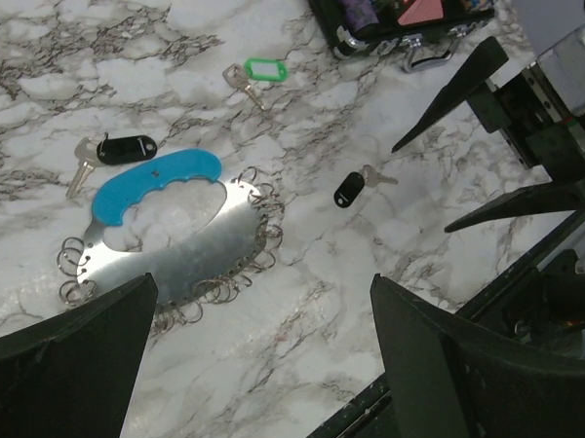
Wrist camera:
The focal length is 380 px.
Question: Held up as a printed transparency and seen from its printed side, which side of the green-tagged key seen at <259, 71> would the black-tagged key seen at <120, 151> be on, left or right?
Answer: left

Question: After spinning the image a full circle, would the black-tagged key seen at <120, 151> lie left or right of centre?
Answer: left

